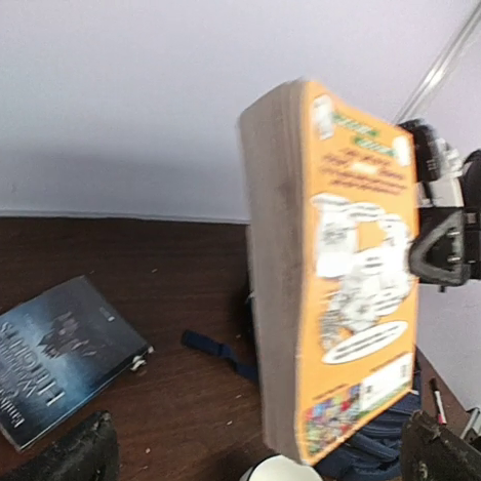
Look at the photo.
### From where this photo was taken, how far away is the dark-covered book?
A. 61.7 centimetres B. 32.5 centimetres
B. 32.5 centimetres

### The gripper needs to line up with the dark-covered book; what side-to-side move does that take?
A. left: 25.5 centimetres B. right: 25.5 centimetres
A. left: 25.5 centimetres

